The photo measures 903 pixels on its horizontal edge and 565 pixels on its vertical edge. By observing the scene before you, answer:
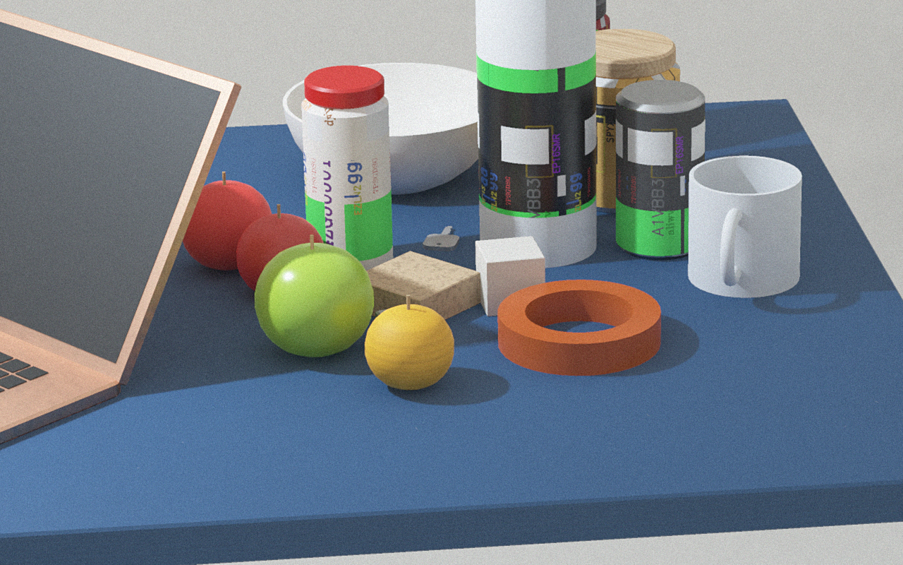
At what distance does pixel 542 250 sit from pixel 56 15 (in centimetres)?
371.1

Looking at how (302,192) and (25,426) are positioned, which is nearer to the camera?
(25,426)

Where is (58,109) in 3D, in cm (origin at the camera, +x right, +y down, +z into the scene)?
(-28.0, -12.3, 226.1)

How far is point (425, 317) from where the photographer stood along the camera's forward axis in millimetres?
2140

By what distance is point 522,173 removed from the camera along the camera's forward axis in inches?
91.76

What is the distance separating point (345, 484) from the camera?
6.655ft

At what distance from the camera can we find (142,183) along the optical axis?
2.191 m

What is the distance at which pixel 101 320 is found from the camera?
218.1 cm

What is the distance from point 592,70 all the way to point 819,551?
1.667 m

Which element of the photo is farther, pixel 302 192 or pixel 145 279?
pixel 302 192

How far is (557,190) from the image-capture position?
2336 millimetres

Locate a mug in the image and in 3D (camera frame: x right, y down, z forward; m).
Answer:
[744,226], at (0.210, -0.040, 2.277)

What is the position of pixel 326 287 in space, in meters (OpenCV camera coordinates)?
(-0.085, 0.003, 2.173)

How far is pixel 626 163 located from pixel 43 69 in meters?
0.432

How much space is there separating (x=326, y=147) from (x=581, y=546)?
1683 mm

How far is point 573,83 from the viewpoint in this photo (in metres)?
2.311

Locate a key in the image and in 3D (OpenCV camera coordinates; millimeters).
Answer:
(441, 241), at (-7, -31, 2402)

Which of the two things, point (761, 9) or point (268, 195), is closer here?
point (268, 195)

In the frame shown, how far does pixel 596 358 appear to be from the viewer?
2.173 meters
